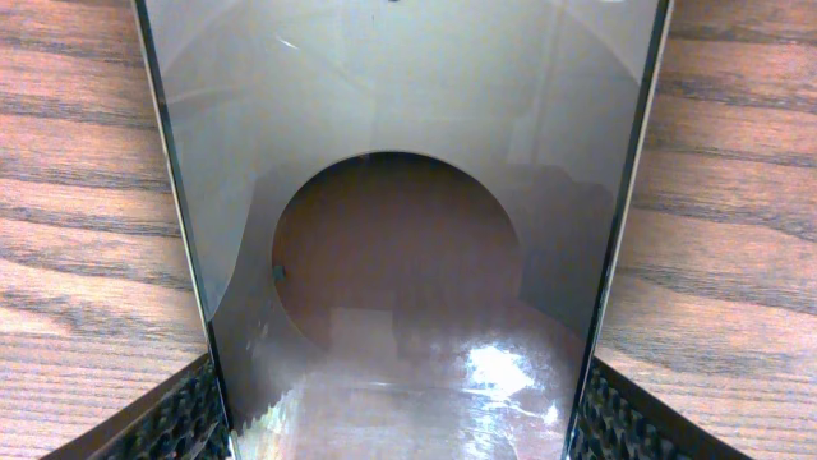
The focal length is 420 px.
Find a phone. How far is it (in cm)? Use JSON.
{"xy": [404, 134], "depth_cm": 6.9}
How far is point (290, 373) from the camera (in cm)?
8.6
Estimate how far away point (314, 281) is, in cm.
7.9
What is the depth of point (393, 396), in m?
0.09
